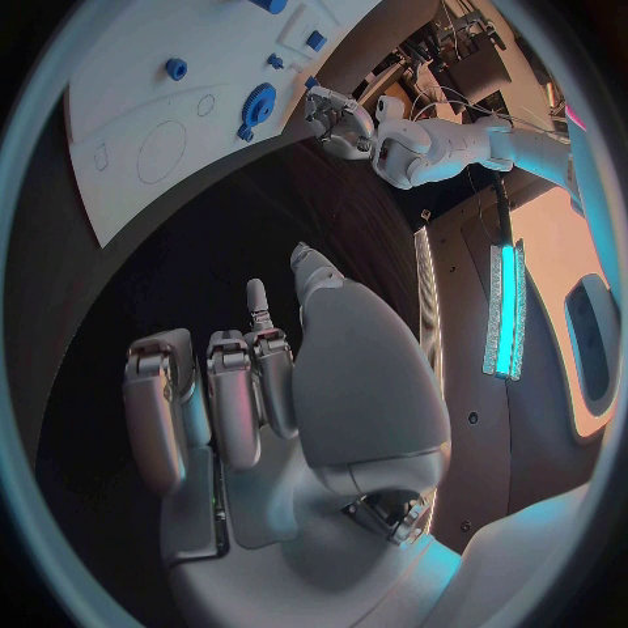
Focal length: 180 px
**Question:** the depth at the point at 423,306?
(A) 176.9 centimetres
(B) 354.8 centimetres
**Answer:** (A)

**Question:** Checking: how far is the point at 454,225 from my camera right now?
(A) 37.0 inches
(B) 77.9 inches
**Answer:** (B)

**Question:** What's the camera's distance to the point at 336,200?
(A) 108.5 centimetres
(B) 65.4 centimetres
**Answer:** (A)

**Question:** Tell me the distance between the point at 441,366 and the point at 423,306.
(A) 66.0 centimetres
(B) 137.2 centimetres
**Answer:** (A)

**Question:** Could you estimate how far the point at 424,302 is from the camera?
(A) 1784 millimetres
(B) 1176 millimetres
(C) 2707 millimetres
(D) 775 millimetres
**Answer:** (A)

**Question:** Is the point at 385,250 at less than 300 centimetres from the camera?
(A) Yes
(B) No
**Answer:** (A)

